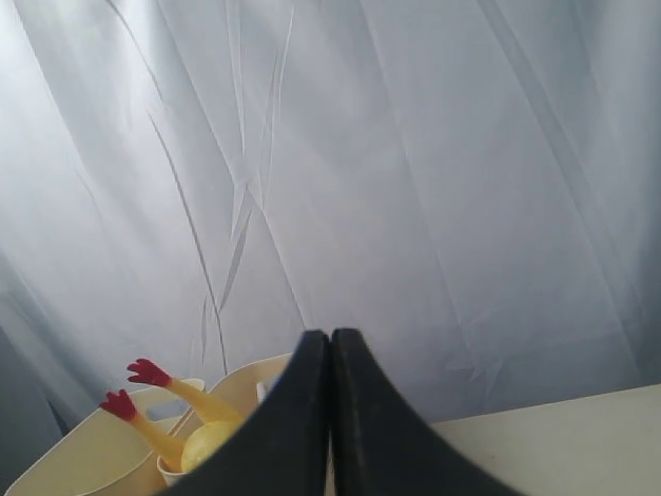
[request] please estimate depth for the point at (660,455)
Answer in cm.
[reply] 54.9
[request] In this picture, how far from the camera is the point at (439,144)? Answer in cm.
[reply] 74.3
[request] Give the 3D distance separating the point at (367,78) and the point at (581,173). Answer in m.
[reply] 0.324
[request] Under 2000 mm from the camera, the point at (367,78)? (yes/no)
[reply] Yes
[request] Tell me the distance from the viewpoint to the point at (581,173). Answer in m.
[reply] 0.716
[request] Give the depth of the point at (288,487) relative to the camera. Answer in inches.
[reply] 2.4
